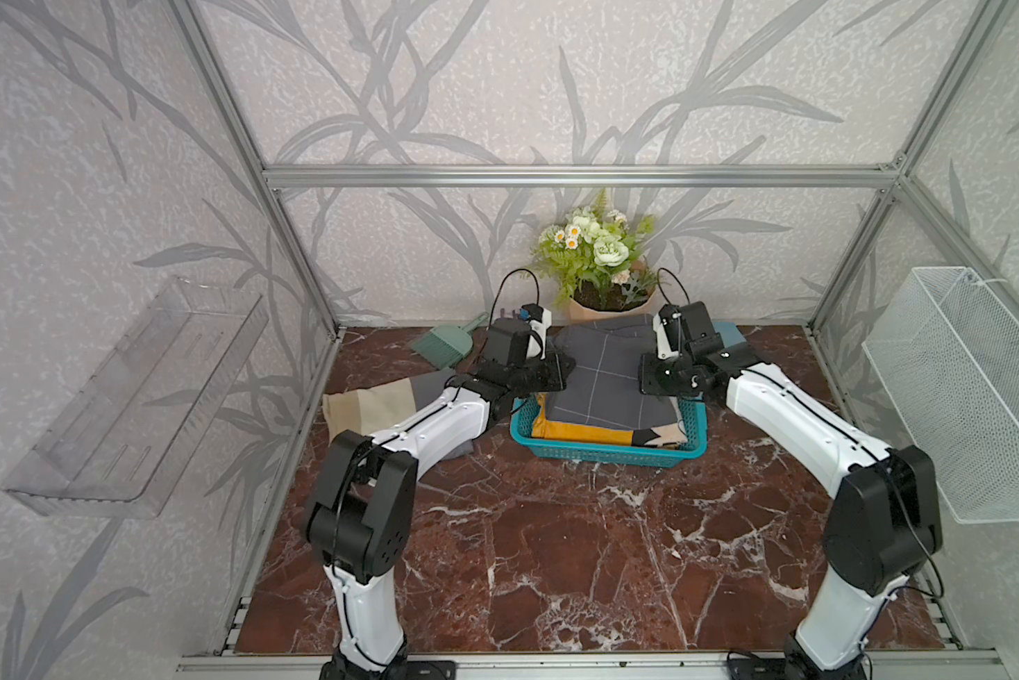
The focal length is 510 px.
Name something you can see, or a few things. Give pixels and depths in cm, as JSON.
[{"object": "green toy dustpan", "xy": [443, 346], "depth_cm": 118.7}]
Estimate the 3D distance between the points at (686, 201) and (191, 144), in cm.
87.2
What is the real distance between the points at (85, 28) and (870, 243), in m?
1.316
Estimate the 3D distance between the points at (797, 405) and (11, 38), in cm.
92.7
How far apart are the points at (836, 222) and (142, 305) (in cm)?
124.0
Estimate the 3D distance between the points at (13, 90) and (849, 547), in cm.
98.1
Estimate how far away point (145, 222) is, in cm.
71.8
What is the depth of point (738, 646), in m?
0.791
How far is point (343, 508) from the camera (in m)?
0.520
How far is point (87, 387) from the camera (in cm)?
62.0
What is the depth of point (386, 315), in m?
1.259
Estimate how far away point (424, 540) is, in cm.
90.1
